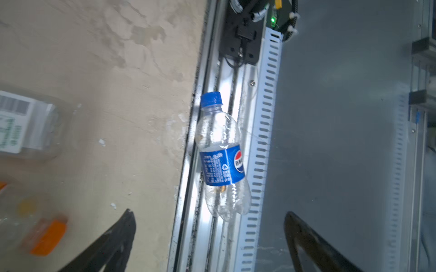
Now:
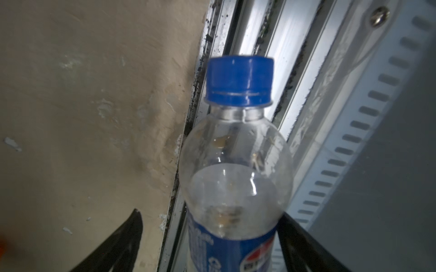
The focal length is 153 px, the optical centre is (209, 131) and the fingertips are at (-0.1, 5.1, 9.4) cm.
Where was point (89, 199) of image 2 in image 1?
[134, 177]
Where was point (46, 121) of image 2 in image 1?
[123, 129]
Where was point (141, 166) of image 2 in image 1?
[165, 151]
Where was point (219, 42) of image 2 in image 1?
[197, 96]
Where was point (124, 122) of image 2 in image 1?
[159, 128]
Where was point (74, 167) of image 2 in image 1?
[130, 155]
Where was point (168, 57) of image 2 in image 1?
[179, 99]
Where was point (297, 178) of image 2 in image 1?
[246, 153]
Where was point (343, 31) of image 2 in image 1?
[243, 87]
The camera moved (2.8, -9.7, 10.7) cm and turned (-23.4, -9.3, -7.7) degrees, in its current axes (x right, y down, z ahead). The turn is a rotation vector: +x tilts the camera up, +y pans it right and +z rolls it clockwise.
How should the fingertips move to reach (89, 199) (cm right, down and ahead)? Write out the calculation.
Same point in image 1: (134, 177)
Lens distortion: small
Without the rotation = (134, 177) rotated by (23.4, 9.3, 7.7) degrees = (163, 104)
Shift in y = 104 - 199 = -95 px
Pixels from centre = 104 - 131 = -27 px
Depth = (focal length * move down - pixels from centre * move ahead) / shift = (153 * (-9.7) - (-27) * 10.7) / (-95) = (-1484.1 - (-288.9)) / (-95) = -1195.2 / (-95) = 12.6 cm
Right of the camera ~ -9.9 cm
Down from the camera ~ 5.3 cm
Offset = (right, down, depth) - fingertips = (-9.9, 5.3, 12.6) - (-0.1, 5.1, 9.4) = (-9.8, 0.2, 3.2) cm
Is that point where the fingertips would close? no
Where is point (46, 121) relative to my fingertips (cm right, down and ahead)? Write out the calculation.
Same point in image 1: (123, 129)
Lens distortion: small
Without the rotation = (123, 129) rotated by (23.4, 9.3, 7.7) degrees = (152, 54)
Shift in x = 152 - 46 = 106 px
Pixels from centre = 152 - 209 = -57 px
Depth = (focal length * move right - pixels from centre * move ahead) / shift = (153 * 2.8 - (-57) * 10.7) / 106 = (428.4 - (-609.9)) / 106 = 1038.3 / 106 = 9.8 cm
Right of the camera = (x - centre x) * depth / focal length = (46 - 209) * 9.8 / 153 = -10.4 cm
Down from the camera = (y - centre y) * depth / focal length = (121 - 131) * 9.8 / 153 = -0.6 cm
Offset = (right, down, depth) - fingertips = (-10.4, -0.6, 9.8) - (-0.1, 5.1, 9.4) = (-10.3, -5.7, 0.4) cm
Is that point where the fingertips would close? no
